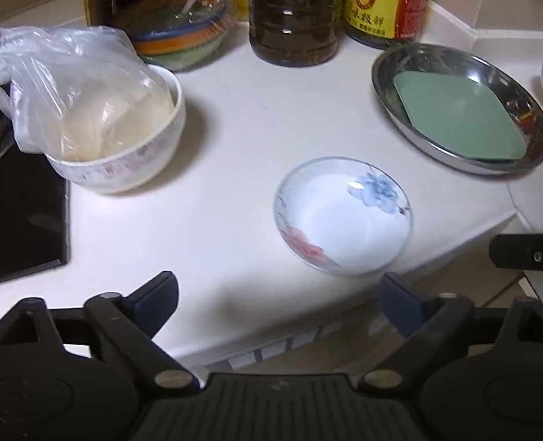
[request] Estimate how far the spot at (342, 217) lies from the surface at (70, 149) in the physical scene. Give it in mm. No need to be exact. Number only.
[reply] 210
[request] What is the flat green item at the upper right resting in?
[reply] A shiny metal bowl or tray
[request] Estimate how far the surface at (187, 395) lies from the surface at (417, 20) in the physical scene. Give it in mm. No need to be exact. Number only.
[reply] 492
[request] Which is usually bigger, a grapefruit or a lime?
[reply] A grapefruit
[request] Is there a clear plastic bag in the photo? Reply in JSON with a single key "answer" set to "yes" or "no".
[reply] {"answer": "yes"}
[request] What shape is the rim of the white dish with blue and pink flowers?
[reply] Round
